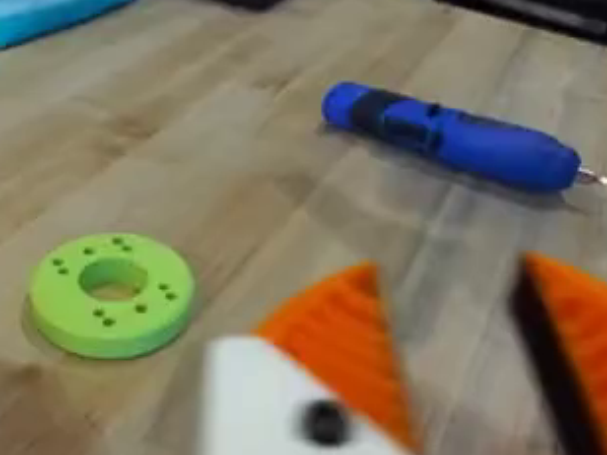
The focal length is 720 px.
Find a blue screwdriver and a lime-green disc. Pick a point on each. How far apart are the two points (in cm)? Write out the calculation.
Blue screwdriver: at (485, 146), depth ≈ 54.2 cm
Lime-green disc: at (113, 282), depth ≈ 41.8 cm
Offset across the image ≈ 27.2 cm
Depth offset = 54.2 − 41.8 = 12.4 cm
Straight-line distance = √(offset across the image² + depth offset²) = √(27.2² + 12.4²) = 29.9 cm
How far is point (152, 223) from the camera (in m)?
0.474
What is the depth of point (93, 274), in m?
0.409
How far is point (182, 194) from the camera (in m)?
0.505
